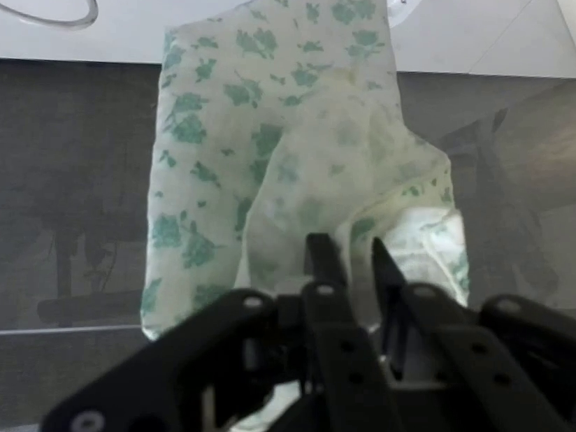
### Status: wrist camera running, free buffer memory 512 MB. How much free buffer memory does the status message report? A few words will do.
512 MB

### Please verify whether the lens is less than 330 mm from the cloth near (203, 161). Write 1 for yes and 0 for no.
1

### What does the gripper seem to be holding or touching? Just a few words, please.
A patterned piece of fabric

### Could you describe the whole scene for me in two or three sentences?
A black gripper reaches in from the bottom of the view toward a thin, pale cloth with a green floral print. The cloth is partly folded and bunched up over a dark grey surface. Along the top there is a white surface, with part of a clear, curved object at the upper left.

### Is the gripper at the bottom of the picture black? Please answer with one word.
Yes

